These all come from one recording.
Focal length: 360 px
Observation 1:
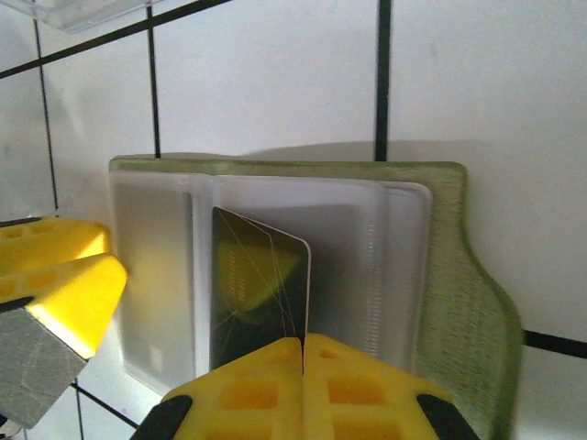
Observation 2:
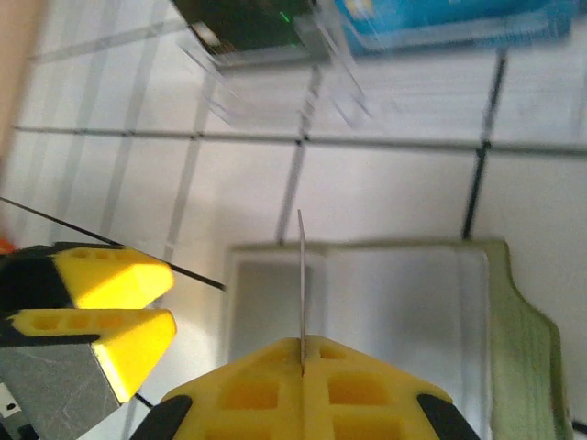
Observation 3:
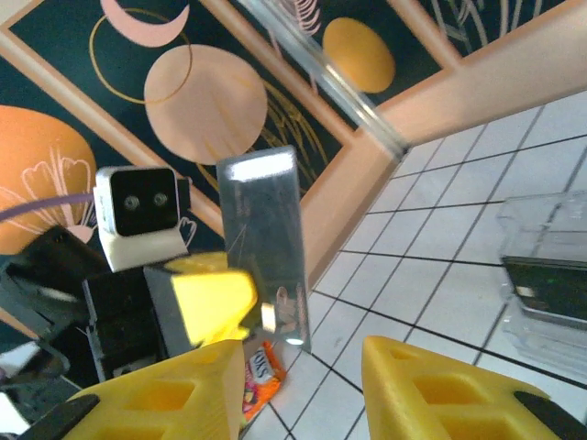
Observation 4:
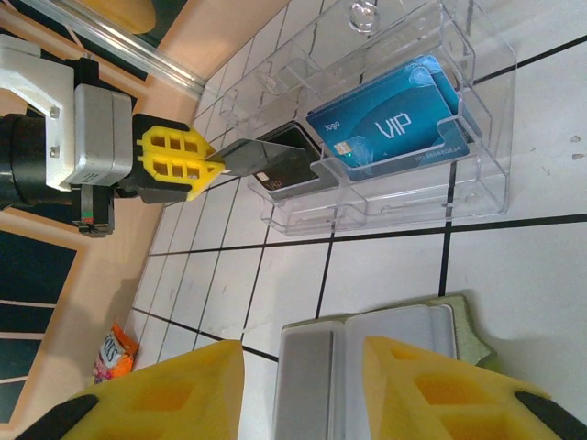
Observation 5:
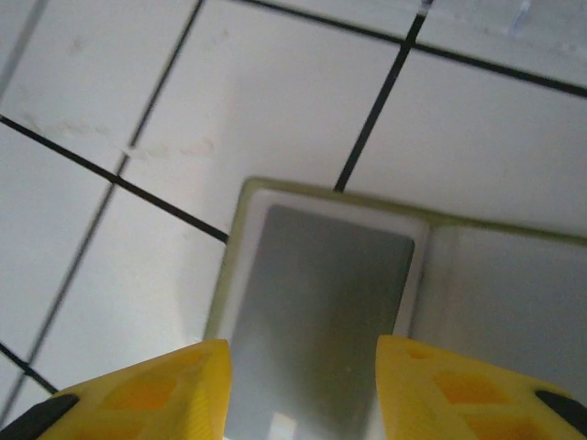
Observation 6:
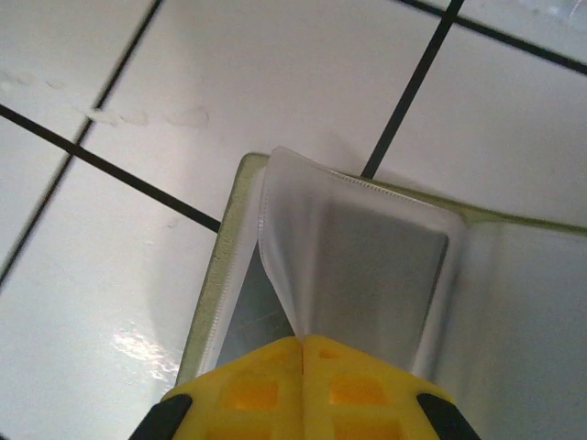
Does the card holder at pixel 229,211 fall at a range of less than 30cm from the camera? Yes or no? yes
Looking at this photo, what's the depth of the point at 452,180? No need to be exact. around 12cm
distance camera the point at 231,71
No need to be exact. around 13cm
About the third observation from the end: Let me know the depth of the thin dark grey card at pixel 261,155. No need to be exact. around 27cm
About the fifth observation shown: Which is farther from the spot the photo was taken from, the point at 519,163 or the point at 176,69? the point at 176,69
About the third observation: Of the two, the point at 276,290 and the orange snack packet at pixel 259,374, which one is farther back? the orange snack packet at pixel 259,374
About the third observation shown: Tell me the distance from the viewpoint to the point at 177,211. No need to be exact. around 24cm
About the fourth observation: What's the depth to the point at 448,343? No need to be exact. around 18cm
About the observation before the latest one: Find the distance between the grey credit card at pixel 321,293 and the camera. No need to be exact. around 13cm
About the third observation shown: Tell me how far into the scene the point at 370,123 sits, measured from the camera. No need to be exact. around 87cm
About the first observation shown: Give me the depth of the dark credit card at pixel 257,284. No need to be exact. around 11cm
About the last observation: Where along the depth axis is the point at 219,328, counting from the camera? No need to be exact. around 12cm
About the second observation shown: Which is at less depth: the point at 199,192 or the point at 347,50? the point at 347,50
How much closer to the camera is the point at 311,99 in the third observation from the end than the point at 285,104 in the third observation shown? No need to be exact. 42cm
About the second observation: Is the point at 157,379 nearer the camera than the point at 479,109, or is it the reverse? the point at 479,109
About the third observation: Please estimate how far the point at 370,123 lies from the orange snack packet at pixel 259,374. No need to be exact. around 61cm
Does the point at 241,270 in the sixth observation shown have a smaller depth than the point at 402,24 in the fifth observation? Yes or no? yes
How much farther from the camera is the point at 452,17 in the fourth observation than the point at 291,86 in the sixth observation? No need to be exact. 14cm
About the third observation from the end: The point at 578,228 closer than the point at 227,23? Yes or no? yes
